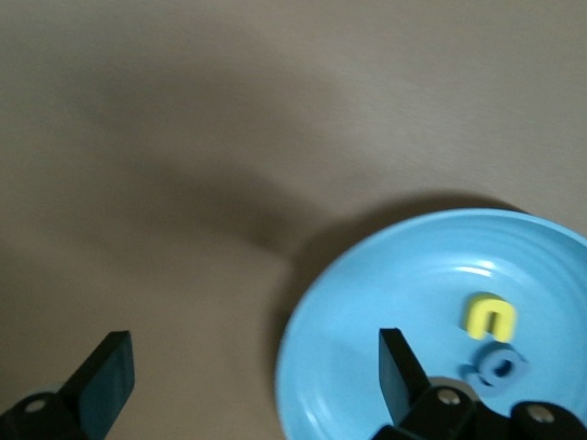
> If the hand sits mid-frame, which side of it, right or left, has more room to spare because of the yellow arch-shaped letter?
left
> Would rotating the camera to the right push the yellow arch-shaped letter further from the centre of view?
no
